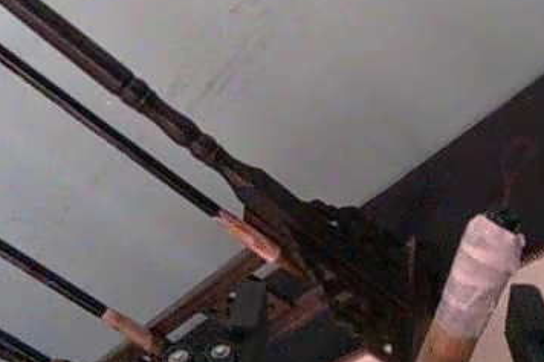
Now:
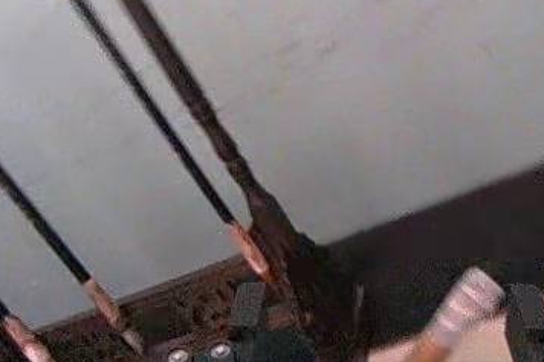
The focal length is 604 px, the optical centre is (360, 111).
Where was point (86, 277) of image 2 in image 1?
[102, 309]
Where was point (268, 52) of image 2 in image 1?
[238, 3]
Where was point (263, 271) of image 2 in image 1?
[275, 258]
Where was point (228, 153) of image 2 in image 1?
[184, 136]
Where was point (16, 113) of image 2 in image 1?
[20, 148]
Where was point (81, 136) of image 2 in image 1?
[90, 153]
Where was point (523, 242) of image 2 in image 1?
out of view
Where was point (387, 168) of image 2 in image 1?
[416, 94]
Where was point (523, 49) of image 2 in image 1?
out of view
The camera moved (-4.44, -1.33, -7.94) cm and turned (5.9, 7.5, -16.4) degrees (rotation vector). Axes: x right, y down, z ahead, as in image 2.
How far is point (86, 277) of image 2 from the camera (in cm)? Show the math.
Same point in image 1: (102, 309)
Lens distortion: small
Corrected for the turn = (102, 309) rotated by (-5.9, -7.5, 16.4) degrees = (-70, 294)
Disparity in x = -70 - 86 = -156 px
Pixels from centre = -70 - 360 = -430 px
Depth = (focal length * move right - pixels from centre * move ahead) / disparity = (604 * (-4.44) - (-430) * (-7.94)) / (-156) = (-2681.76 - 3414.2) / (-156) = -6095.96 / (-156) = 39.1 cm
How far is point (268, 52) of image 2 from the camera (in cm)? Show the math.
Same point in image 1: (238, 3)
Lens distortion: small
Corrected for the turn = (238, 3) rotated by (-5.9, -7.5, 16.4) degrees = (184, 21)
Disparity in x = 184 - 268 = -84 px
Pixels from centre = 184 - 360 = -176 px
Depth = (focal length * move right - pixels from centre * move ahead) / disparity = (604 * (-4.44) - (-176) * (-7.94)) / (-84) = (-2681.76 - 1397.44) / (-84) = -4079.2 / (-84) = 48.6 cm
